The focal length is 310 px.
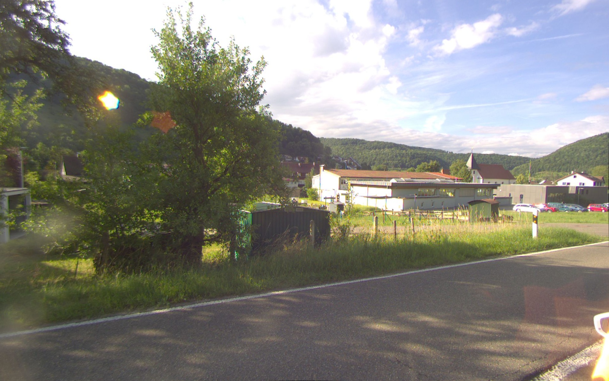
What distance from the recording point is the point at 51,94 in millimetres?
6798

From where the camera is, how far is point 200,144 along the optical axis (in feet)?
20.7

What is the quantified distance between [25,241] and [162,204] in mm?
10085

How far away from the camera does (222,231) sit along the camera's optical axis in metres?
6.82

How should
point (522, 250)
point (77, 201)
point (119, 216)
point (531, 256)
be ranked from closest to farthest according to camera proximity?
1. point (77, 201)
2. point (119, 216)
3. point (531, 256)
4. point (522, 250)

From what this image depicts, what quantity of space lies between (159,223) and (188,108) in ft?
7.33

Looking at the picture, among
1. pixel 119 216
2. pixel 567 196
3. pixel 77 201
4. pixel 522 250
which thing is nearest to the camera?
pixel 77 201

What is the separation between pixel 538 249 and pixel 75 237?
36.4ft

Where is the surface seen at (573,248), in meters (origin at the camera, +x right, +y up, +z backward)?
(7.46, -1.50, -8.73)

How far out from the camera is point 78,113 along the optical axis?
793 centimetres

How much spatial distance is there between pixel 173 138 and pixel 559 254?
9.57 m

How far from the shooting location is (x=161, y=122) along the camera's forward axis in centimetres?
639

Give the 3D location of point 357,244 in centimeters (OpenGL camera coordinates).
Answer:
(111, -109, -691)

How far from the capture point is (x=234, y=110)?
606cm

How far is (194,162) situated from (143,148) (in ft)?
3.24

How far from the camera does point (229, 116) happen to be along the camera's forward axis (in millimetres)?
6941

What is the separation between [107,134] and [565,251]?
11365 mm

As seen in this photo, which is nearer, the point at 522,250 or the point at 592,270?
the point at 592,270

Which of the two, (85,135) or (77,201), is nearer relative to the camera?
(77,201)

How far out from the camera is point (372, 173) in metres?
79.2

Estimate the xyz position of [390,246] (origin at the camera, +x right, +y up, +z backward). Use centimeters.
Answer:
(185, -114, -692)

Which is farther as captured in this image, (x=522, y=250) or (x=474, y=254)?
(x=522, y=250)

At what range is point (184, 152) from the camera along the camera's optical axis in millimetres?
7090
